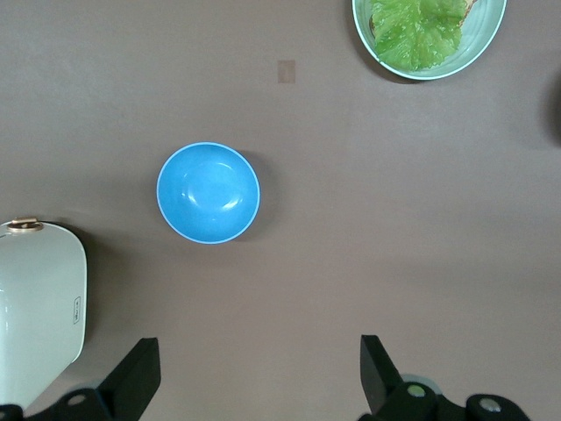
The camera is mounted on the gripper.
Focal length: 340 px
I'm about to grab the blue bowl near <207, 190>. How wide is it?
about 13.5 centimeters

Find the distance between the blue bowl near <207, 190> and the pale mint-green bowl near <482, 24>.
about 43.7 centimeters

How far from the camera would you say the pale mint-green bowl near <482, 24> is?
about 44.9 centimeters

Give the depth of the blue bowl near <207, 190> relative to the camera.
about 49.4 centimeters

